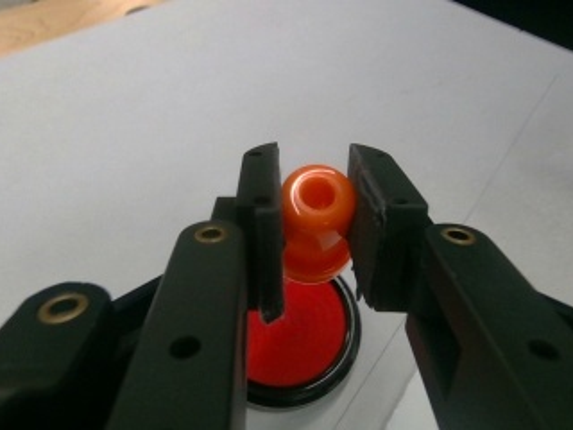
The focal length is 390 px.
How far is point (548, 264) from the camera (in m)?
0.210
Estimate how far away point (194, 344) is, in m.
0.053
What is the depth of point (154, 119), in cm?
23.6
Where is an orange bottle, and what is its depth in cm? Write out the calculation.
Location: (316, 190)
Edge pixels: (318, 165), (318, 282)
Apparent span = 282 - 165 = 117 px
Real span ≈ 3.1 cm
Depth = focal length * real span / apparent span = 390 * 3.1 / 117 = 10.3 cm
